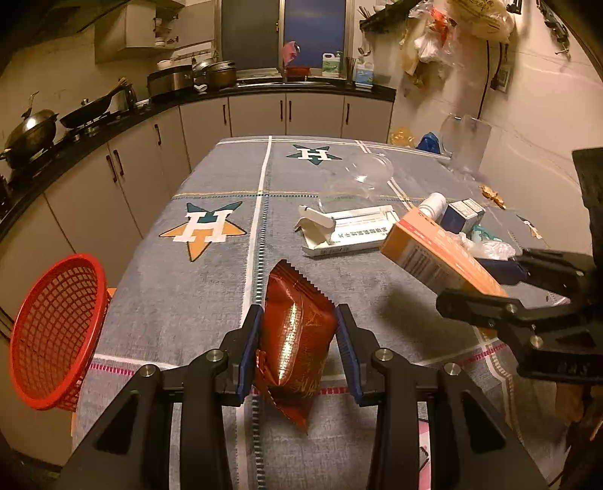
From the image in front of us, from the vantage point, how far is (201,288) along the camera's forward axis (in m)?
0.19

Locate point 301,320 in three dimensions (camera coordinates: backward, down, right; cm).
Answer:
(-9.6, 3.0, 0.1)

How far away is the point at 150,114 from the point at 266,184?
3.744ft

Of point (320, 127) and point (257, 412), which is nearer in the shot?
point (257, 412)

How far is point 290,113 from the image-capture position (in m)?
1.29

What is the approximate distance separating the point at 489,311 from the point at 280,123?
1522 millimetres

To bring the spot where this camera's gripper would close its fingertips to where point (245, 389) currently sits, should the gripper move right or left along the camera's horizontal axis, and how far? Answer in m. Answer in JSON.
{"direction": "left", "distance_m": 0.019}

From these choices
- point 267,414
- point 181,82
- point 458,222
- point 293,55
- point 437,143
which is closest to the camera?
point 267,414

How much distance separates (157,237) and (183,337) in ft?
0.45

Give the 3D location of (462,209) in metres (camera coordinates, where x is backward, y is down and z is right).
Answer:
(-0.250, -0.055, 0.217)

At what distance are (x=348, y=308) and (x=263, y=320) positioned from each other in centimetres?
4.2

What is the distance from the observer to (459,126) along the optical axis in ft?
1.25

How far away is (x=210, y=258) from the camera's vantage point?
0.702 ft

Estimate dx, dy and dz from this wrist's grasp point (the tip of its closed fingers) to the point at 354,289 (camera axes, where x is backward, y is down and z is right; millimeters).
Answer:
(-66, -1, 48)

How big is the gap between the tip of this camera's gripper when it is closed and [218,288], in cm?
9.1

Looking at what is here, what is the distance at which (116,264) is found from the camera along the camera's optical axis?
78.7 centimetres

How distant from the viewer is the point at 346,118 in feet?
4.29

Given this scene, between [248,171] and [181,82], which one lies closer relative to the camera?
[248,171]

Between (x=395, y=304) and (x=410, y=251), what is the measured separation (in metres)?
0.07

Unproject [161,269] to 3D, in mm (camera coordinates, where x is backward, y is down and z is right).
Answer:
(-198, 18, -136)

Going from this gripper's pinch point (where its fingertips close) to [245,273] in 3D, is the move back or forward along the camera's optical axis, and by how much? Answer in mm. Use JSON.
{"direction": "forward", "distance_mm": 73}

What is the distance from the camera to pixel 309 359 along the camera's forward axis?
88 millimetres

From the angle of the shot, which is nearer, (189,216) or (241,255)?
(241,255)

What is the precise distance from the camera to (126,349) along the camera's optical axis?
133mm

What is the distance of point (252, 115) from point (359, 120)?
698 mm

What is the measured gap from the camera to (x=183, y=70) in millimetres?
1027

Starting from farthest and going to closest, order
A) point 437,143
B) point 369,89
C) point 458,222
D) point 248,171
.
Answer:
point 369,89, point 437,143, point 248,171, point 458,222
